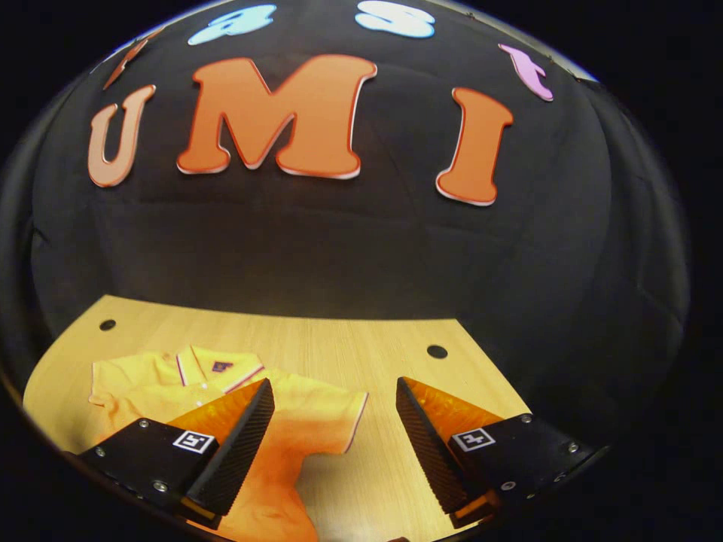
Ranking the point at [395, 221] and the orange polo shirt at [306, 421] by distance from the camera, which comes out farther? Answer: the point at [395, 221]
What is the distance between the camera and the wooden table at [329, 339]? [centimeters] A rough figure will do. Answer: about 50 centimeters
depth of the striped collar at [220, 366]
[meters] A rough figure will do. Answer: about 0.36 meters
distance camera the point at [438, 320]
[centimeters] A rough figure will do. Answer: about 64 centimeters
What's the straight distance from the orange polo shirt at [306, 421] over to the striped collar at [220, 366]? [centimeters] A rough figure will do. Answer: about 20 centimeters
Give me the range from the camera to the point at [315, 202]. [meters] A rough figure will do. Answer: about 0.42 meters
